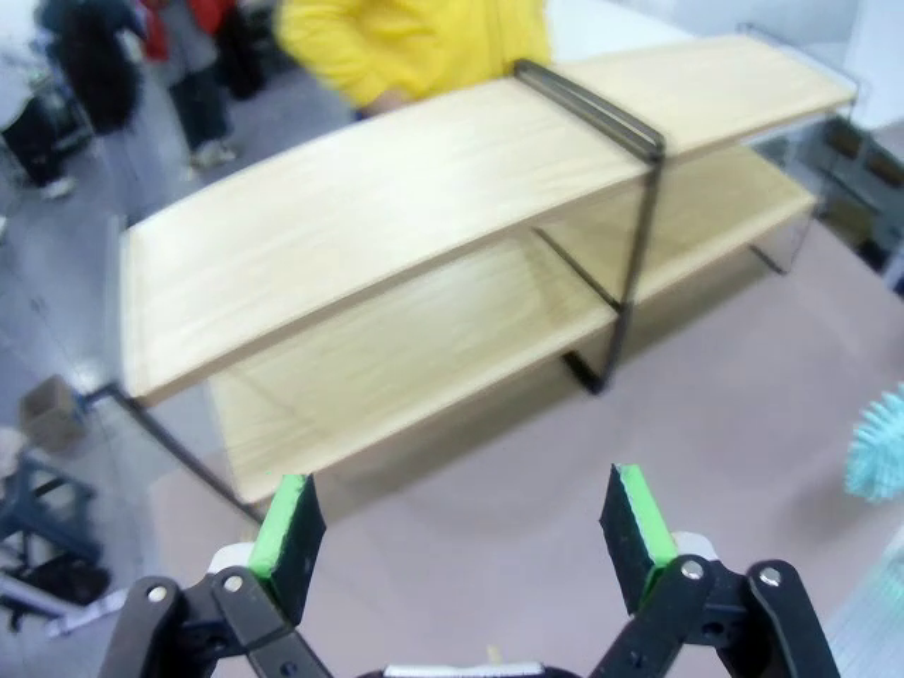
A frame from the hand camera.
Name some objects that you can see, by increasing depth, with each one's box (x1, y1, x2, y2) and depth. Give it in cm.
1. blue plastic stool: [0, 451, 102, 568], 111.4 cm
2. cardboard box: [18, 376, 86, 452], 155.8 cm

